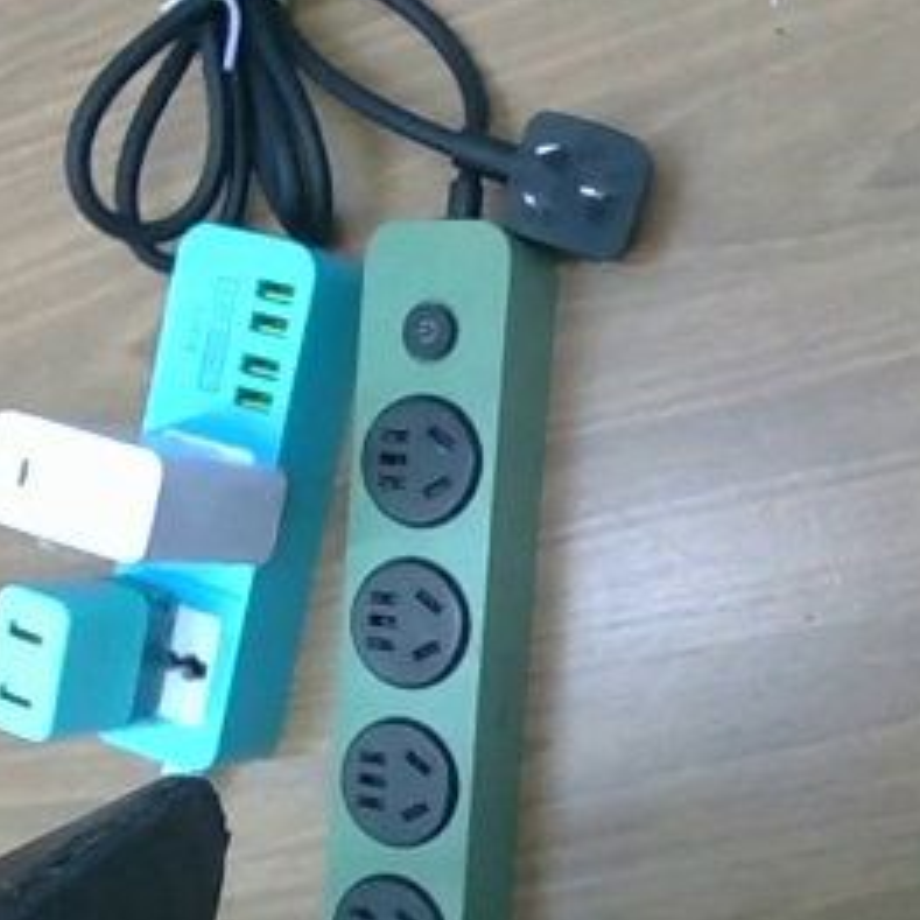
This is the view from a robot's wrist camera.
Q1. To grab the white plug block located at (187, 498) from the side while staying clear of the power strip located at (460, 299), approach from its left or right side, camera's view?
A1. Left.

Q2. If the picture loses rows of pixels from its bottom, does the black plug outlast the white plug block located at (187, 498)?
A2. Yes.

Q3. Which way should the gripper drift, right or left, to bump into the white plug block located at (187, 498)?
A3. Left.

